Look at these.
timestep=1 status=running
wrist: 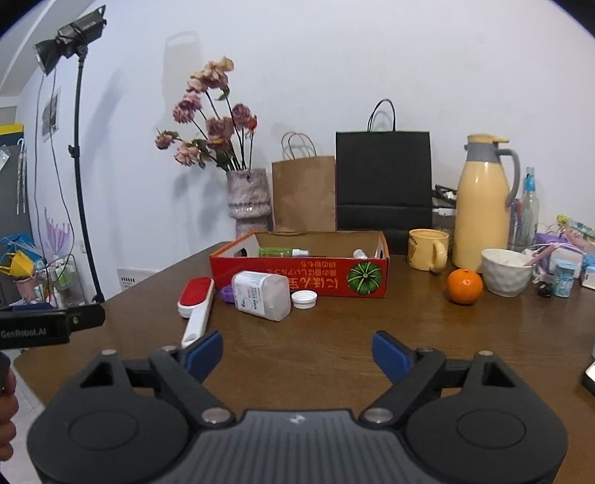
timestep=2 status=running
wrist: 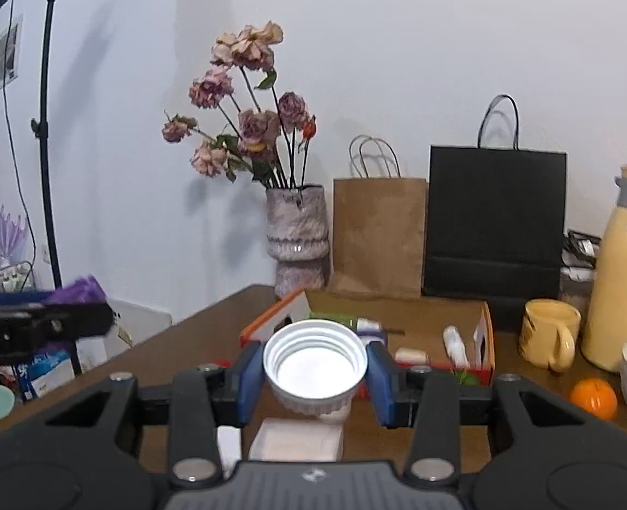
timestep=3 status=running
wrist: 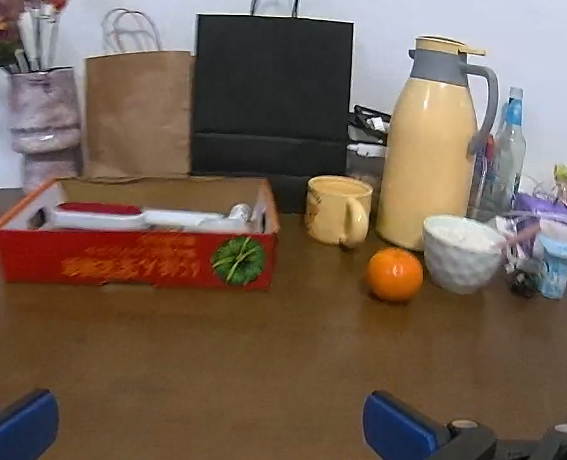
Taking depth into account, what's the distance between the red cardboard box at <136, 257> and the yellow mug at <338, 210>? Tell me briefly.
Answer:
Close to 29.4 cm.
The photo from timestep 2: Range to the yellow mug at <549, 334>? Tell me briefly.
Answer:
52.5 cm from the camera.
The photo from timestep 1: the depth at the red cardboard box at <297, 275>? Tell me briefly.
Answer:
I'd say 48.0 cm.
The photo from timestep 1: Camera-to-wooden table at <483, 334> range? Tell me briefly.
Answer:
It's about 31.6 cm away.
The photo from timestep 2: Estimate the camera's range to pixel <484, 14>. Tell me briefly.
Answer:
Close to 66.3 cm.
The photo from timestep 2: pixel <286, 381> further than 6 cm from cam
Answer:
yes
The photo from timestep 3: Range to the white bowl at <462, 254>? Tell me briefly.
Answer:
I'd estimate 53.2 cm.
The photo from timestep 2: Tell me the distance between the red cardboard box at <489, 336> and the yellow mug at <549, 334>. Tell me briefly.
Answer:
Estimated: 11.7 cm.
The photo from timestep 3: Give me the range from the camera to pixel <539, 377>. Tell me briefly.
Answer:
Approximately 41.2 cm.
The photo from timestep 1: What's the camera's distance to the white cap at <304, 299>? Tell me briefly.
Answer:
Roughly 44.3 cm from the viewpoint.
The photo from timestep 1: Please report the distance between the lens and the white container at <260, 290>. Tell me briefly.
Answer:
39.4 cm.
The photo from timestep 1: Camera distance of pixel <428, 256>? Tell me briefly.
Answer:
Approximately 55.6 cm.
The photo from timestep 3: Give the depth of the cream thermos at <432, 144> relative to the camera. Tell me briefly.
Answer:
Somewhere near 62.7 cm.
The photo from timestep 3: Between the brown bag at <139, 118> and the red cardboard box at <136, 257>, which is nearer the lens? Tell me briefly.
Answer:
I'd say the red cardboard box.
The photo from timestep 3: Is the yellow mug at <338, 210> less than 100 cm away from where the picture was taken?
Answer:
yes
